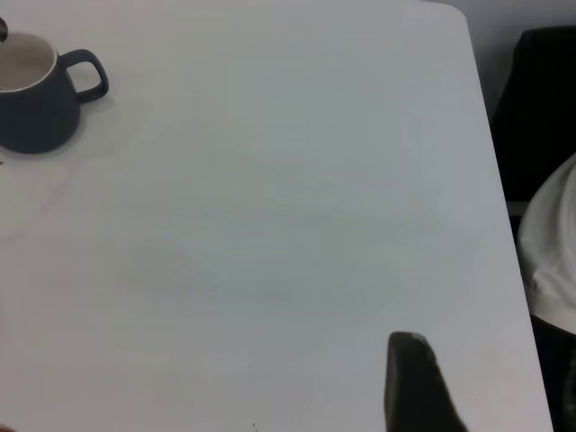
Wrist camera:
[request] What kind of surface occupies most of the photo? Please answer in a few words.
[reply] A plain white tabletop
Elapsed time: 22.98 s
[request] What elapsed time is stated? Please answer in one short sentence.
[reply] The stated elapsed time is 22.98 s.
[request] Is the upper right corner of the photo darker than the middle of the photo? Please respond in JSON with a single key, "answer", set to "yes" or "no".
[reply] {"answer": "yes"}
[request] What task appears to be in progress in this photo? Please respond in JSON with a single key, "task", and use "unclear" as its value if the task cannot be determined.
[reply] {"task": "unclear"}
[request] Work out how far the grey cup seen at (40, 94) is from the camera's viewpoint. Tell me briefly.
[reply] Maybe 19.6 inches.
